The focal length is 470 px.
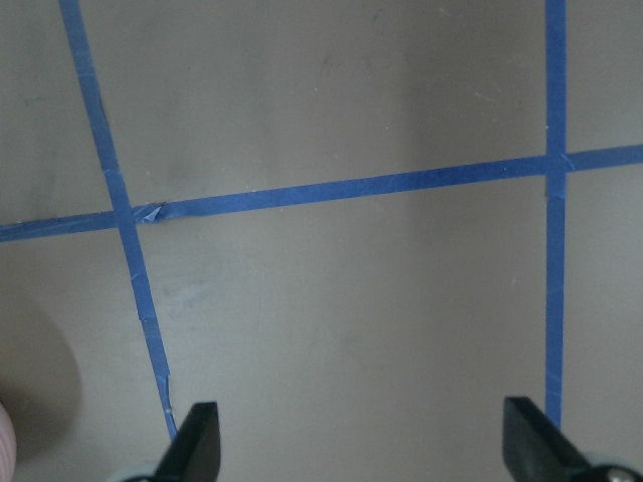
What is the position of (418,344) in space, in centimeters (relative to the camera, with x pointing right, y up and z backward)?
(5.6, -6.0, -27.4)

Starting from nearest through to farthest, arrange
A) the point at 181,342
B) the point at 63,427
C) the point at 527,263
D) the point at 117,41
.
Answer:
the point at 117,41, the point at 527,263, the point at 181,342, the point at 63,427

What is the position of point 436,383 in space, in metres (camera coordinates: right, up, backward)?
(0.069, -0.085, -0.281)

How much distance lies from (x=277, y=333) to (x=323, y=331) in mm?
27

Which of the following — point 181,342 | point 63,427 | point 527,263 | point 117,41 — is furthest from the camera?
point 63,427

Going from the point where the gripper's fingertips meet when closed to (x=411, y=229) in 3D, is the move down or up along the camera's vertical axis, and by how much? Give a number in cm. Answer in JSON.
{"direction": "up", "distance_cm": 6.5}

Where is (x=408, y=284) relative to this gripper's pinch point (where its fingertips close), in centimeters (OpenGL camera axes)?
(3.6, 3.4, -10.3)

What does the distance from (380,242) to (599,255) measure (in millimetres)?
121

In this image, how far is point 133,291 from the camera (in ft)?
0.895

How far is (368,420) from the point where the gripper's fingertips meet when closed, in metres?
0.141

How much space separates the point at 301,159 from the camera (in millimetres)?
248

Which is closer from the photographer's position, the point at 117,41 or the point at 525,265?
the point at 117,41

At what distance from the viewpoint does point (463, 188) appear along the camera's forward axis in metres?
0.249

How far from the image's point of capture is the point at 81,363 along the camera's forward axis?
28.8 cm

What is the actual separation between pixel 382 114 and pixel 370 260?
79 mm

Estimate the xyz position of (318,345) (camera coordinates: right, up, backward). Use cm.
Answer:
(-0.2, -6.1, -27.7)

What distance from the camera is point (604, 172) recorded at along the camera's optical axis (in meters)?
0.244

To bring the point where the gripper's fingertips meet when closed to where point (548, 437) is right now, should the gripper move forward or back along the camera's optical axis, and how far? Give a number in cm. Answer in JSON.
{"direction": "back", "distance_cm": 4.1}

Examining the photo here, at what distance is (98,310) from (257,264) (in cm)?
10.1

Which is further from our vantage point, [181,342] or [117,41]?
[181,342]

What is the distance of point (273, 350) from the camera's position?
0.279 m

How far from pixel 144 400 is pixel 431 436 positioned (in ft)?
0.597

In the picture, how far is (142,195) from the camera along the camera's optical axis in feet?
0.841

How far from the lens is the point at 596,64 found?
9.03 inches

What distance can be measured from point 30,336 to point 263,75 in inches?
8.31

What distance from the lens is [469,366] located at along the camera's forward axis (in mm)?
277
